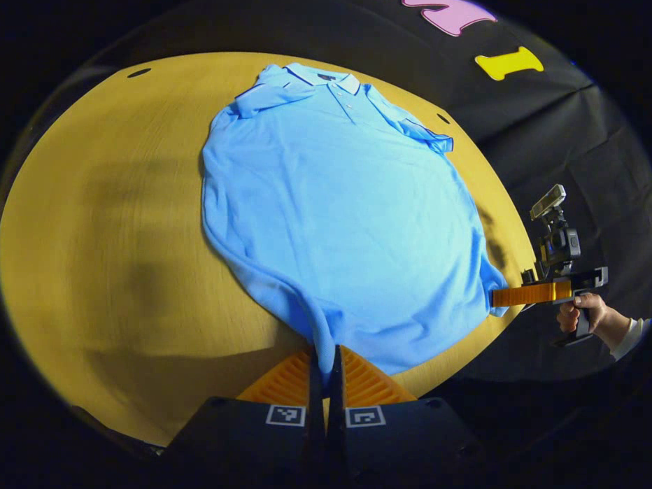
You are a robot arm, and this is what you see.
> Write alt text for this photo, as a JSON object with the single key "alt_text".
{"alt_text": "Fisheye view of a blue polo shirt spread on a wooden table, with grippers holding its bottom edge."}
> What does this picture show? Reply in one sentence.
A light blue polo shirt lies on a wooden table while two grippers, one of them held by a person's hand on the right, grasp its lower edge.
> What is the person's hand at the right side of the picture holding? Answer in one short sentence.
It is holding a hand-held gripper with an orange jaw and devices mounted on top.
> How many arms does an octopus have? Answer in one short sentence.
An octopus has eight arms.
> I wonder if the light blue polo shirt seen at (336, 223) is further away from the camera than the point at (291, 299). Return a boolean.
true
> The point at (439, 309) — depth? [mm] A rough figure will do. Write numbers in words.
two hundred two millimetres
